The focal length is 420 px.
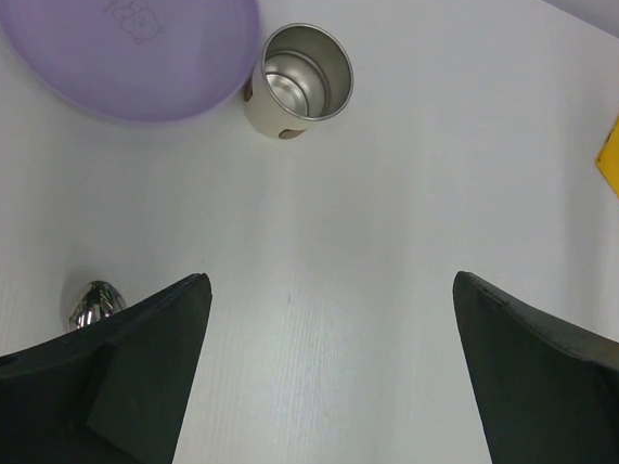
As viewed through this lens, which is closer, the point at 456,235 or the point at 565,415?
the point at 565,415

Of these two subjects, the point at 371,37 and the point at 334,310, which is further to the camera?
the point at 371,37

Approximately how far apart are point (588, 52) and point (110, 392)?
73.7 cm

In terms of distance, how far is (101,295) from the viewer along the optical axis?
0.316 m

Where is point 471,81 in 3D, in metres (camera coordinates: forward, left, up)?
(0.501, -0.195, 0.182)

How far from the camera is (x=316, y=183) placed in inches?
16.28

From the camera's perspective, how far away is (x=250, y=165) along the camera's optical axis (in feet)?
1.280

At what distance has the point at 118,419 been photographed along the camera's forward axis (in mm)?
89

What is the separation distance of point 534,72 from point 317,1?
1.037 feet

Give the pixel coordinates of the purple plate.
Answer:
(121, 34)

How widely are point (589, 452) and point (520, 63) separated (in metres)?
0.581

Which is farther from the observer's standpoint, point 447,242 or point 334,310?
point 447,242

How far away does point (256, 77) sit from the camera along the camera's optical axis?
33.7 cm

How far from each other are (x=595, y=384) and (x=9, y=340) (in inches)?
14.38

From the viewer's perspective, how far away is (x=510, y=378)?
0.100 meters

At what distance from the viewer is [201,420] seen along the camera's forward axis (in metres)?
0.359

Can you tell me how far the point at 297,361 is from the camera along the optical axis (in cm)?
39.4

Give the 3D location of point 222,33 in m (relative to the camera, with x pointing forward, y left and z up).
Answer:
(0.385, 0.079, 0.181)
